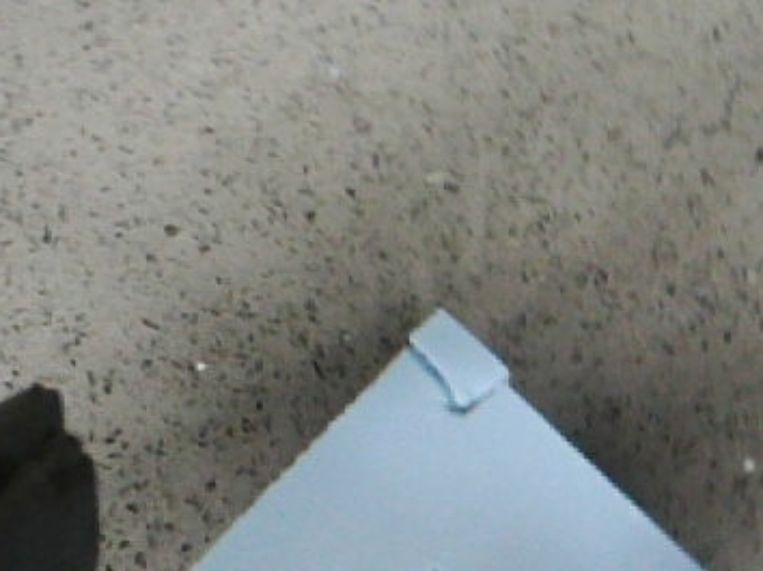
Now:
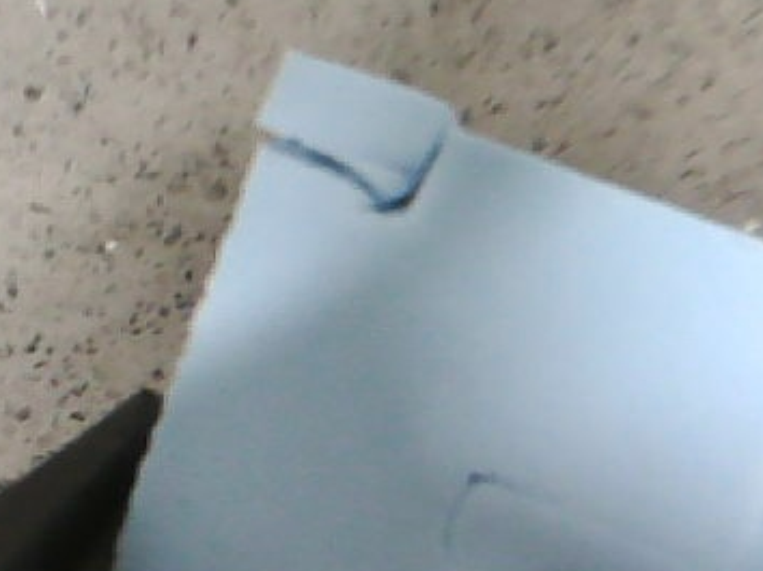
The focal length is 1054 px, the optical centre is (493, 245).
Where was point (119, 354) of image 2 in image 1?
[183, 460]
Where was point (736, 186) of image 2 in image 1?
[736, 429]
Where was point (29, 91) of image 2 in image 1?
[169, 228]
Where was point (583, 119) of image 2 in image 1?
[617, 345]
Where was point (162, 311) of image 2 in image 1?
[229, 430]
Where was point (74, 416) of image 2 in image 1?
[129, 507]
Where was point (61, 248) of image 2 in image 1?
[158, 360]
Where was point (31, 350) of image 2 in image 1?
[109, 441]
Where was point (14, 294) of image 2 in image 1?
[108, 390]
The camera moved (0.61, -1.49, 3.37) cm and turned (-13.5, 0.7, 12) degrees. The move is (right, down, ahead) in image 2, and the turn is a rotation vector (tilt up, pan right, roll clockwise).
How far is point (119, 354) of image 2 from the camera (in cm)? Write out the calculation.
In image 1: (183, 460)
Lens distortion: small
Without the rotation = (183, 460) rotated by (13.5, -0.7, -12) degrees = (202, 270)
Shift in y = 270 - 354 = -84 px
Pixels from centre = 270 - 245 = 25 px
Depth = (focal length · move down - pixels from centre · move ahead) / shift = (1054 · (-1.49) - 25 · 3.37) / (-84) = (-1570.46 - 84.25) / (-84) = -1654.71 / (-84) = 19.7 cm
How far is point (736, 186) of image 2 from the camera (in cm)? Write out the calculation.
In image 1: (736, 429)
Lens distortion: small
Without the rotation = (736, 429) rotated by (13.5, -0.7, -12) degrees = (727, 128)
Shift in y = 128 - 186 = -58 px
Pixels from centre = 128 - 245 = -117 px
Depth = (focal length · move down - pixels from centre · move ahead) / shift = (1054 · (-1.49) - (-117) · 3.37) / (-58) = (-1570.46 - (-394.29)) / (-58) = -1176.17 / (-58) = 20.3 cm
